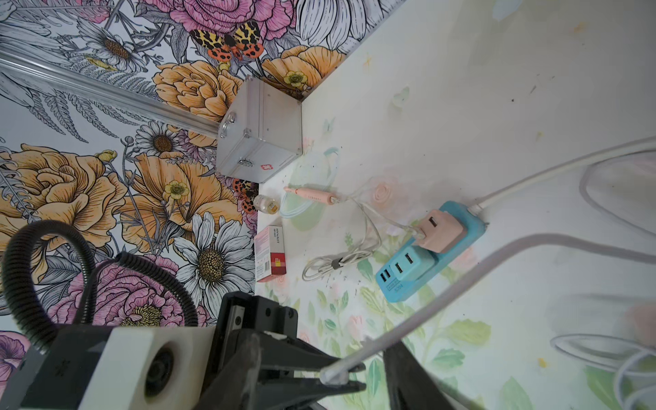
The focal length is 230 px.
Q: From the wrist camera view, how far is the small plug at (440, 227) from the fingertips?
Options: 20.9 cm | 3.7 cm | 11.8 cm | 6.6 cm
A: 20.9 cm
